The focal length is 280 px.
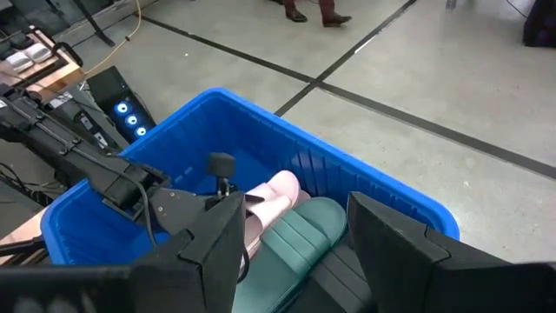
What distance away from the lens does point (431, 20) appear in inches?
98.26

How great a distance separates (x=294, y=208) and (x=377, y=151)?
1387 mm

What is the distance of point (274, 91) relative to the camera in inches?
92.93

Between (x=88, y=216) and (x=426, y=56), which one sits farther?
(x=426, y=56)

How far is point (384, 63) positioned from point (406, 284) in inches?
96.82

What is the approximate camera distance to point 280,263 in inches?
18.51

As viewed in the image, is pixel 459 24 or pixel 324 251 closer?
pixel 324 251

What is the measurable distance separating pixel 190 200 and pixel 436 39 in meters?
2.60

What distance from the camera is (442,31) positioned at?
235.6 cm

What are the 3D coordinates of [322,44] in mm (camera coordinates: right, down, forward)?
(426, -1024, 2632)

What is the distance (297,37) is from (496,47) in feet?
5.39

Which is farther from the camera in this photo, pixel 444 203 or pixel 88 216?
pixel 444 203

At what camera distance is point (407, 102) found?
1.95 meters

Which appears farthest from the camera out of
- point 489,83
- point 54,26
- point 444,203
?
point 54,26

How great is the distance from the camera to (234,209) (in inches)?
3.32

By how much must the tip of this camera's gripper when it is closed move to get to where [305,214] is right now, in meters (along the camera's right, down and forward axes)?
(0.037, 0.082, 0.369)

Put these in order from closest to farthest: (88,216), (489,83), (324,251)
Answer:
(324,251) → (88,216) → (489,83)

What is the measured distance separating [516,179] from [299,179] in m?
1.44

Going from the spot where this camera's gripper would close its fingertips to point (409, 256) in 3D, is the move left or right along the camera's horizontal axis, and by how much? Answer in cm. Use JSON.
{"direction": "right", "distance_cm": 2.2}

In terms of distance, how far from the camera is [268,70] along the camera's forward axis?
8.422 ft

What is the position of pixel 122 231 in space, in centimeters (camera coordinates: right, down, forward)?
(-35.4, 17.6, 64.2)

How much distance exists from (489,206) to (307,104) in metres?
1.30

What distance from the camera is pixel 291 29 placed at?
9.654 ft

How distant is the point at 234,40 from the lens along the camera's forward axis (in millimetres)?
3037

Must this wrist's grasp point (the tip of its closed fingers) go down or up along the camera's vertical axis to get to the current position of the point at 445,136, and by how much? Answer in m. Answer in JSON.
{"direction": "up", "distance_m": 0.126}

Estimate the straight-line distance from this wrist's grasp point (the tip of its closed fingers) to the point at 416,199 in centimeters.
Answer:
32.1

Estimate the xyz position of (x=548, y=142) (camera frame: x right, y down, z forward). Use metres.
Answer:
(1.476, -0.068, 1.522)
